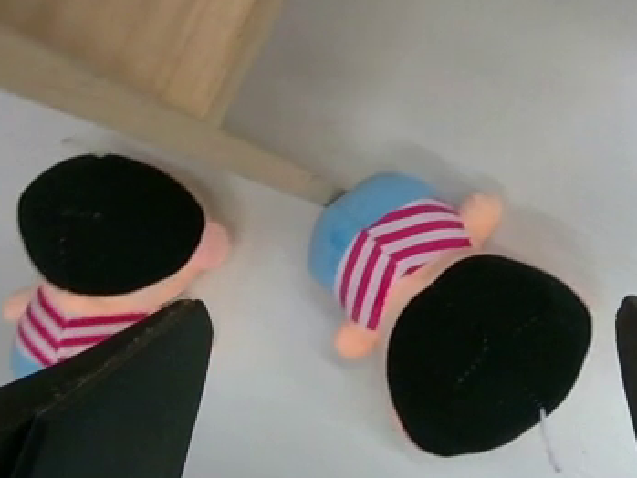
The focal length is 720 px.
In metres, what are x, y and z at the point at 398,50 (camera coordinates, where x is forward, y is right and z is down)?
(0.470, 0.054, -0.126)

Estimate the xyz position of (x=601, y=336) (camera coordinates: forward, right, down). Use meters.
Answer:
(0.413, 0.170, 0.059)

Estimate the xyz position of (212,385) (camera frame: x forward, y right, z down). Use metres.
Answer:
(0.496, -0.070, 0.099)

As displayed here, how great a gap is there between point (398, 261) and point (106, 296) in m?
0.186

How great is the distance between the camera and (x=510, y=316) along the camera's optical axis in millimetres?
353

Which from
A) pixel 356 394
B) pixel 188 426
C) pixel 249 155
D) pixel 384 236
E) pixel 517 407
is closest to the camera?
pixel 188 426

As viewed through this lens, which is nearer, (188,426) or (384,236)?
(188,426)

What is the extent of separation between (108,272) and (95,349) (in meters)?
0.343

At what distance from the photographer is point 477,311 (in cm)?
35.8

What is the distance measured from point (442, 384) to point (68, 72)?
0.233m

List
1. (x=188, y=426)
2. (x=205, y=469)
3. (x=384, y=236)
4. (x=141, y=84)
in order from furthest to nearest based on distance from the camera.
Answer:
(x=205, y=469)
(x=384, y=236)
(x=141, y=84)
(x=188, y=426)

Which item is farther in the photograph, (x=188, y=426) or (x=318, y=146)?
(x=318, y=146)

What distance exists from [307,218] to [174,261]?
0.296 feet

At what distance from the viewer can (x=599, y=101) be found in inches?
16.64

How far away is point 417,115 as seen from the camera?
0.462m

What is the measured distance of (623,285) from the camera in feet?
1.345

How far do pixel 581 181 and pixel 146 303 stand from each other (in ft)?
0.927

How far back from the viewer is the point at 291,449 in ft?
1.554

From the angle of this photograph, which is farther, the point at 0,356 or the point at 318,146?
the point at 0,356

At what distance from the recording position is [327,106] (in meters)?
0.484

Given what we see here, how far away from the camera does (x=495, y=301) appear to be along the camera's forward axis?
35.8cm

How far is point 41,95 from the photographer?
0.669 feet

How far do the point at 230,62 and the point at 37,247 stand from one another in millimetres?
238
